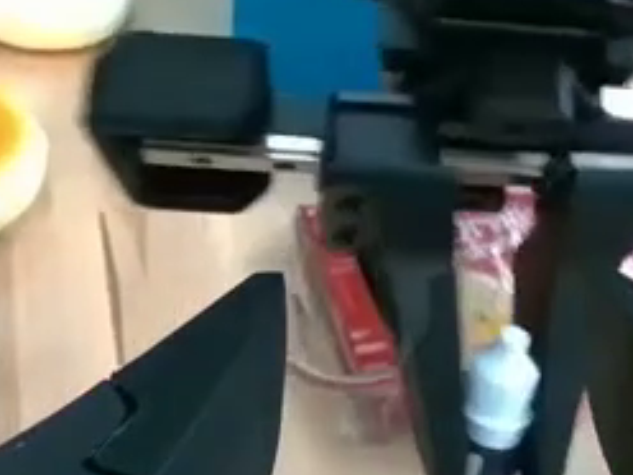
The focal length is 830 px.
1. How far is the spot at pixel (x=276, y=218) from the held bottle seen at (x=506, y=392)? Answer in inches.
About 7.7 inches
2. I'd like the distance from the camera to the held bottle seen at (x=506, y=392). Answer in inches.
About 7.0 inches
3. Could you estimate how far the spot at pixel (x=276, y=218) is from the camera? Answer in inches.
About 14.2 inches
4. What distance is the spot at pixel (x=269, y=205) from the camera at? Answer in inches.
About 14.4 inches
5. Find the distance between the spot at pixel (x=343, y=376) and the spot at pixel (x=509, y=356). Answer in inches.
About 5.1 inches
